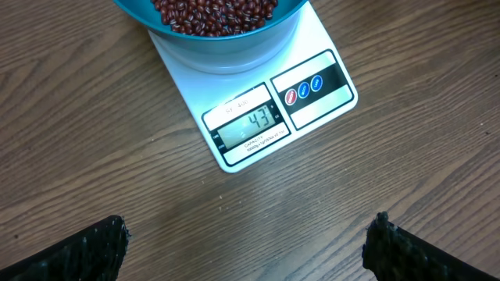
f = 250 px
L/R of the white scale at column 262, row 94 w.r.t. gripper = right
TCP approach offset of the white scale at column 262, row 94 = 161 mm
